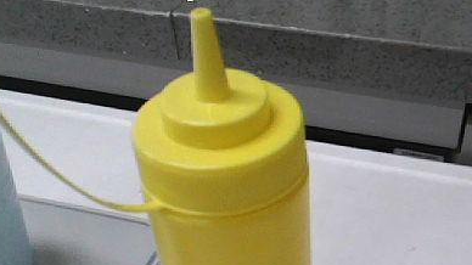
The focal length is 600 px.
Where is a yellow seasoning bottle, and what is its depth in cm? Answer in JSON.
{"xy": [219, 137], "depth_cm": 19.2}
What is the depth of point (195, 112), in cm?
19.4
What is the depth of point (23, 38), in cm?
51.1
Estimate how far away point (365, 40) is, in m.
0.41
